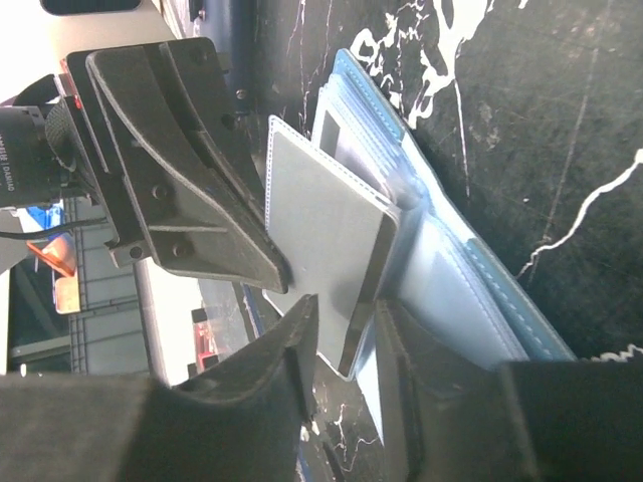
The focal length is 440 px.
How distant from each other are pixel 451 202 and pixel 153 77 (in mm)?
141

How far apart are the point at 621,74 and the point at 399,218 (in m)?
0.06

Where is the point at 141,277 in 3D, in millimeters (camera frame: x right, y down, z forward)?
(-1040, 214, 2593)

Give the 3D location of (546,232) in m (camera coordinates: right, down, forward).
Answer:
(0.050, -0.002, 0.094)

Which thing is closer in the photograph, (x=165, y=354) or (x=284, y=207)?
(x=284, y=207)

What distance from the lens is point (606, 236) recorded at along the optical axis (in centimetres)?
8.1

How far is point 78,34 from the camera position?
203mm

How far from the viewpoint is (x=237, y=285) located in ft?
1.54

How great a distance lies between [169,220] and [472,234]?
15.0 centimetres

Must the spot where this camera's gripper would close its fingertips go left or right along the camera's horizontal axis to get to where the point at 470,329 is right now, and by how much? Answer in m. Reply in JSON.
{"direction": "right", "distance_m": 0.035}

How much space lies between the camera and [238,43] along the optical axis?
273 millimetres

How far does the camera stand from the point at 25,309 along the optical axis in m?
2.68

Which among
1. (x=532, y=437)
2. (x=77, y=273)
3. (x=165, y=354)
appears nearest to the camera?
(x=532, y=437)

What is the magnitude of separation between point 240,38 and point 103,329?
7.963 ft

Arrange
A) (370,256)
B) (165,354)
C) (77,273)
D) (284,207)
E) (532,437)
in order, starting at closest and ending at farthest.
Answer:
(532,437)
(370,256)
(284,207)
(165,354)
(77,273)

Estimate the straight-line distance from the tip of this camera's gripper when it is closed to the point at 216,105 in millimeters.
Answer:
110

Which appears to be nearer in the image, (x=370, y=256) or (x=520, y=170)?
(x=520, y=170)

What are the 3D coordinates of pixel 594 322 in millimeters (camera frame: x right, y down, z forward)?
(57, 17, 86)

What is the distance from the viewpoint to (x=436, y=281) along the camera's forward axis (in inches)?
4.64

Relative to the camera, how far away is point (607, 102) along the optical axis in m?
0.08

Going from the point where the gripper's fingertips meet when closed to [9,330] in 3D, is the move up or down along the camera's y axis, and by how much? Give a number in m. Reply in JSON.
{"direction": "down", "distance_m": 0.493}

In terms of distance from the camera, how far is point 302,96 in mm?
216

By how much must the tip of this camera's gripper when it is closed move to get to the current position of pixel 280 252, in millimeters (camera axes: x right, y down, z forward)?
(-18, -15, 26)

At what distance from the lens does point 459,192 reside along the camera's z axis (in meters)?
0.12

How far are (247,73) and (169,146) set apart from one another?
0.395ft

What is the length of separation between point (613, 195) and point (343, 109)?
3.37 inches

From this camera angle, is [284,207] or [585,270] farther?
[284,207]
